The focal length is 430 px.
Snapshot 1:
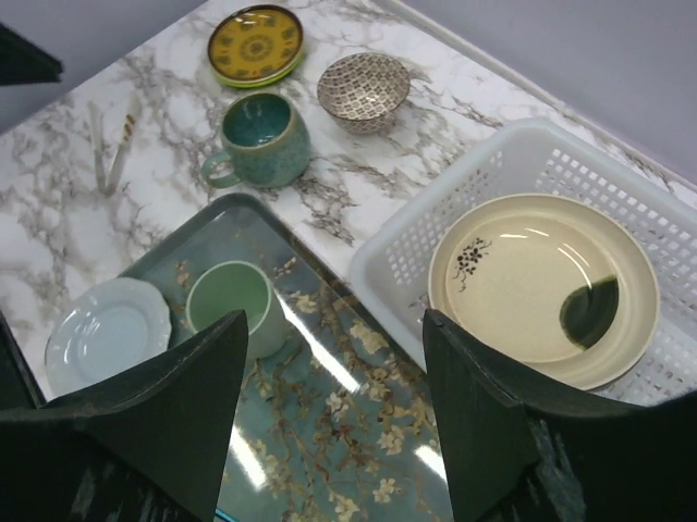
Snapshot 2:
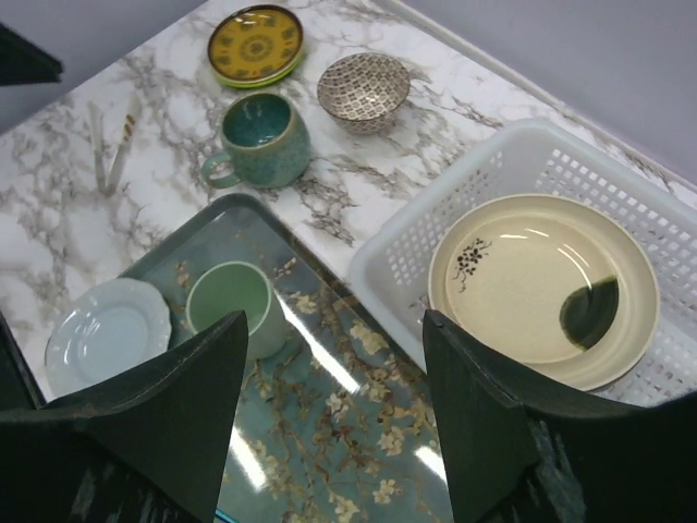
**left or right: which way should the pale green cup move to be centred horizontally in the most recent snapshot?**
right

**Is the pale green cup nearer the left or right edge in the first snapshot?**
left

